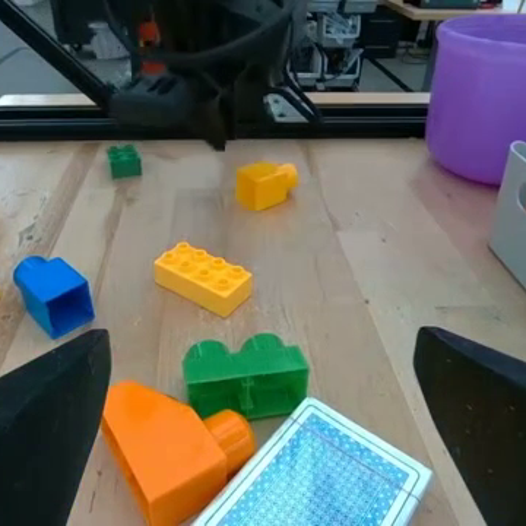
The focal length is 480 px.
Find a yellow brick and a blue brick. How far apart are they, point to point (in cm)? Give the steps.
Yellow brick: at (195, 275), depth ≈ 32.2 cm
Blue brick: at (53, 285), depth ≈ 29.3 cm
Gap in the image plane ≈ 8.7 cm
Depth gap = 32.2 - 29.3 = 2.9 cm
Total distance = √(gap in the image plane² + depth gap²) = √(8.7² + 2.9²) = 9.2 cm
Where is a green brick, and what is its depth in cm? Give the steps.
Position in the image: (250, 380)
Edge pixels: (186, 385), (309, 369)
Apparent size = √((309 - 186)² + (385 - 369)²) = 124 px
True size ≈ 6.3 cm
Distance = focal length × true size / apparent size = 480 × 6.3 / 124 = 24.4 cm
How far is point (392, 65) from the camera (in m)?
3.607
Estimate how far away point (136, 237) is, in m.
0.397
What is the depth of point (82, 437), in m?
0.089
